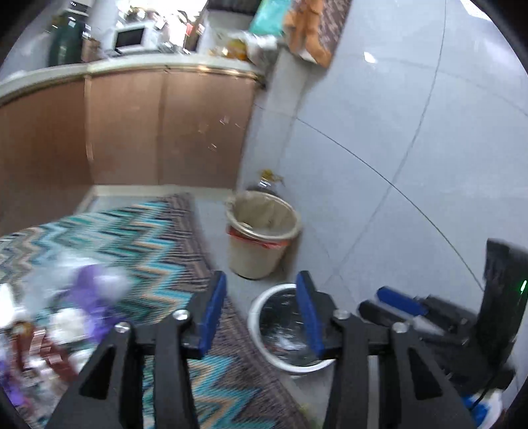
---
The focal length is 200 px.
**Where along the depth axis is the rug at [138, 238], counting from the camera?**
270 mm

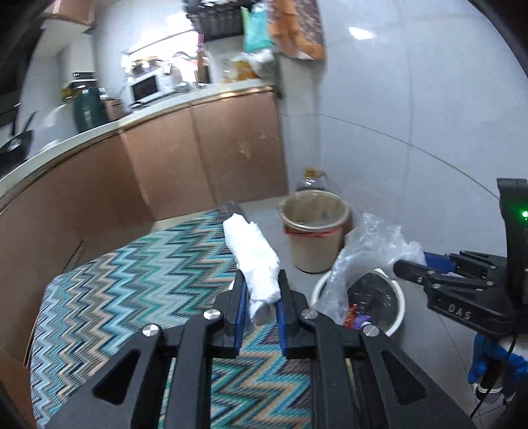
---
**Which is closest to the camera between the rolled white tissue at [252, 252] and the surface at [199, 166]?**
the rolled white tissue at [252, 252]

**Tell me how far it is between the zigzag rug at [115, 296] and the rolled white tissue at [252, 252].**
329 mm

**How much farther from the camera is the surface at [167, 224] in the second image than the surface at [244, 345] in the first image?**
1051 mm

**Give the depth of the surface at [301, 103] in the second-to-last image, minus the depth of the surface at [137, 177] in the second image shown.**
-277 mm

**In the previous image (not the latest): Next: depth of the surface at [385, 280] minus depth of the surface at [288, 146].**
-494 mm

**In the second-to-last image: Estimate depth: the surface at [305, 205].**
748 mm

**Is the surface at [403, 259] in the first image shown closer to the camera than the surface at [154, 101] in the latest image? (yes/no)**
yes

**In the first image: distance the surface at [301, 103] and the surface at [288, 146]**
214 mm

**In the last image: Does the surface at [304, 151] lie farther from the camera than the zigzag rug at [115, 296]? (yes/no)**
yes

